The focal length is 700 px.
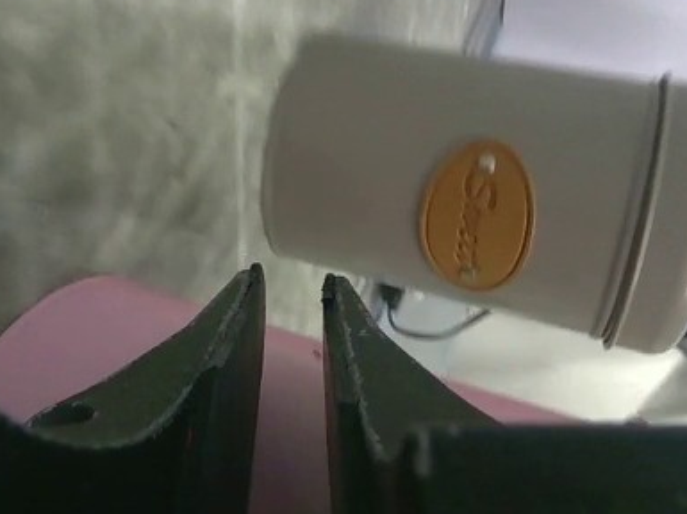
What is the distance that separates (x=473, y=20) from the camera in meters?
0.62

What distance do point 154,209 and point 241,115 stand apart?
0.06 m

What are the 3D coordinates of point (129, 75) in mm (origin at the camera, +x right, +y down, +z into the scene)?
(-57, -49, 182)

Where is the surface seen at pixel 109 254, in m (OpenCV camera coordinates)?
(-0.066, -0.001, 0.195)

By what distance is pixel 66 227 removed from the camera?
17.5 centimetres

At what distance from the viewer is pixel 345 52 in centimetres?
28.0

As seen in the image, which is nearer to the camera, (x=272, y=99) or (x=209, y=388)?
(x=209, y=388)

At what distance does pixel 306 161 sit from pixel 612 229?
0.11 meters

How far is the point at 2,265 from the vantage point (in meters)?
0.16

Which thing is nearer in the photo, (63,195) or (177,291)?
(63,195)

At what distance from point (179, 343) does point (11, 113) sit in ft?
0.26

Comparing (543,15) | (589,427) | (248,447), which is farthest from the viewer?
(543,15)

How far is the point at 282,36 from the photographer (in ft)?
0.86

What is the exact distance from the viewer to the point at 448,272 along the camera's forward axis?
264mm

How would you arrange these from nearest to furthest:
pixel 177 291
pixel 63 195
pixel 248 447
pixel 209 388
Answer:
pixel 209 388, pixel 248 447, pixel 63 195, pixel 177 291

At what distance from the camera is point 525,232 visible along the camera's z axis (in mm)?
245

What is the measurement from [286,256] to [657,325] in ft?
0.49

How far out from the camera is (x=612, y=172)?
0.23 m

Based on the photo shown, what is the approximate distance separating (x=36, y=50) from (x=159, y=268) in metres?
0.09

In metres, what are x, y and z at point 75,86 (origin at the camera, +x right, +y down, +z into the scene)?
(-0.065, -0.041, 0.164)

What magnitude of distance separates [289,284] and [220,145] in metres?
0.11

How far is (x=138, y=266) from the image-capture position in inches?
8.29

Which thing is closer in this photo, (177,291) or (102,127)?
(102,127)
